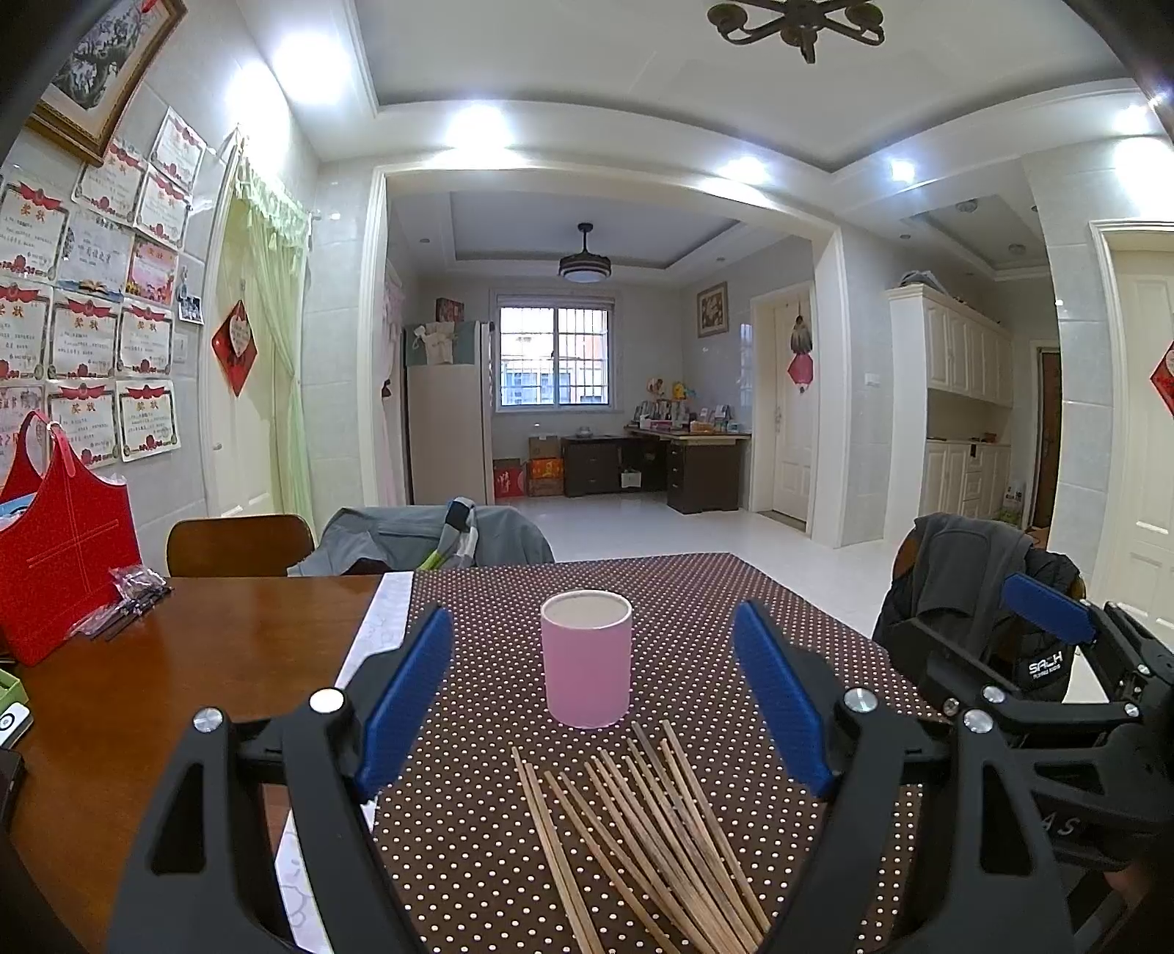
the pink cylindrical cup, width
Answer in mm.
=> About 74mm
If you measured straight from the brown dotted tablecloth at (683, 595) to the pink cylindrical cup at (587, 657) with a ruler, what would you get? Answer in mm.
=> About 327mm
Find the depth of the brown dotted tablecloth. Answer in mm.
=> About 640mm
